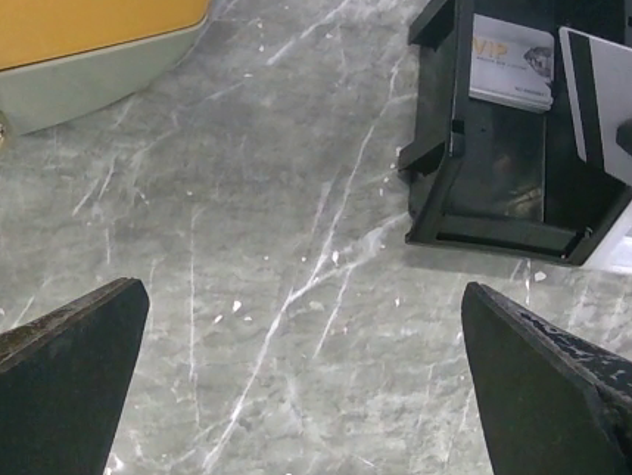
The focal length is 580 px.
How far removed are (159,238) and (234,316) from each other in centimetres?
6.3

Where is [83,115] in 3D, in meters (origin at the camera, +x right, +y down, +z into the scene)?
(-0.136, -0.071, 0.336)

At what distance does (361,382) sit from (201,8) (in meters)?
0.228

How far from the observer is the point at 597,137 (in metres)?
0.289

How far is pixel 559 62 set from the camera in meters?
0.398

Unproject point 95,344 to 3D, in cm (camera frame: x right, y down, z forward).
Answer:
(-4.4, 2.1, 11.7)

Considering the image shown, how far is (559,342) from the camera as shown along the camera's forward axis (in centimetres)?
10.0

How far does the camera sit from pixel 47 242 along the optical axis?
1.057 ft

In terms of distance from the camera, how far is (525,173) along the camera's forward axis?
397 mm

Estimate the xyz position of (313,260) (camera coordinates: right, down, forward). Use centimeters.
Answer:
(-0.2, 1.4, 35.6)

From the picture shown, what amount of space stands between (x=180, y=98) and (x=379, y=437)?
238mm

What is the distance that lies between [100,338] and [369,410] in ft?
0.847

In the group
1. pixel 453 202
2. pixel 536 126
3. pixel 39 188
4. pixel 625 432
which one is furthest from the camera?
pixel 536 126

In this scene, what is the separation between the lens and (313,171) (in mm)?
364

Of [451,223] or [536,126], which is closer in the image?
[451,223]

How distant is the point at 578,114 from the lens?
290 mm

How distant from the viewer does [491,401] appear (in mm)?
123

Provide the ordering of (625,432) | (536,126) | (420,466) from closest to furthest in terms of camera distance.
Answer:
1. (625,432)
2. (420,466)
3. (536,126)

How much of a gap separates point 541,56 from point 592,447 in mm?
378

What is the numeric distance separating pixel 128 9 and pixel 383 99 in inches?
7.73

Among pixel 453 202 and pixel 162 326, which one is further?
pixel 453 202

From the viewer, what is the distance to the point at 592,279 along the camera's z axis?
1.314ft

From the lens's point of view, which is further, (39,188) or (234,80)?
(234,80)
